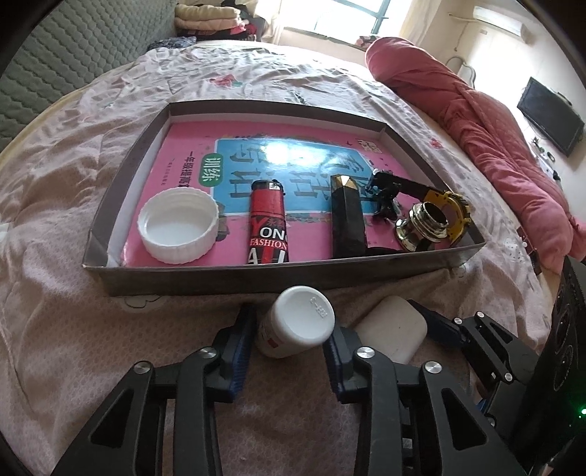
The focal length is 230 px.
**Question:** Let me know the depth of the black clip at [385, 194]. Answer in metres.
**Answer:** 0.170 m

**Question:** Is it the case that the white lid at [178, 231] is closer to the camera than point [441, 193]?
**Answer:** yes

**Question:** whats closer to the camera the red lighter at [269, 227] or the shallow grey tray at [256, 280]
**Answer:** the shallow grey tray

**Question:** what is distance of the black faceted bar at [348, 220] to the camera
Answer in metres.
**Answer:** 0.139 m

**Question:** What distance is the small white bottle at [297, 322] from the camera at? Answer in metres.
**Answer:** 0.085 m

